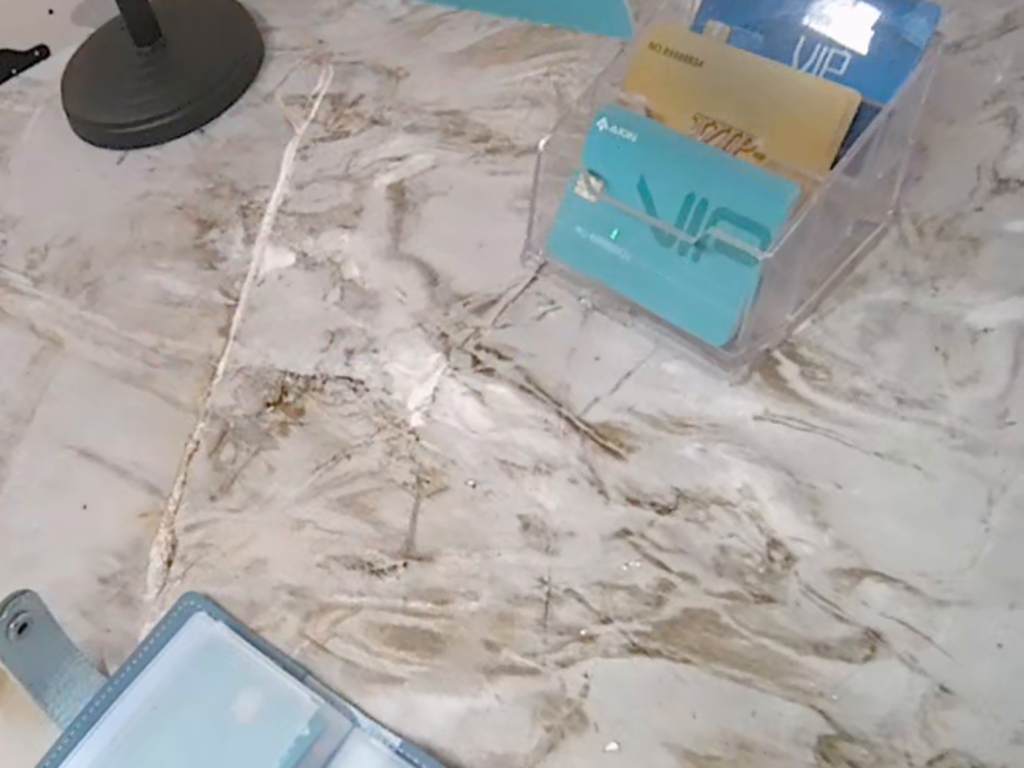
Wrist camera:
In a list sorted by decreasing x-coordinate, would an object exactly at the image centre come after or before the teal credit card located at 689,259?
after
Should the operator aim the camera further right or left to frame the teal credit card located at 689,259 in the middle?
right
